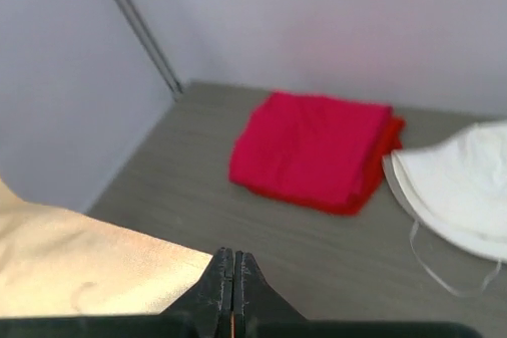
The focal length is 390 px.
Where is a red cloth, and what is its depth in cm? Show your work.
Pixel: (307, 150)
Endpoints: (245, 130), (380, 164)
Span in pixels = √((380 − 245)² + (164 − 130)²) = 139 px
True span ≈ 26.0 cm
Depth = focal length × true span / span in pixels = 390 × 26.0 / 139 = 72.9 cm
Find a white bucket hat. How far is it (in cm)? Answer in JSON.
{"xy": [485, 189], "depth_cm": 54.3}
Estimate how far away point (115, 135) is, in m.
0.971
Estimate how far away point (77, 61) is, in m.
0.841
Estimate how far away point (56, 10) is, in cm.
77.5
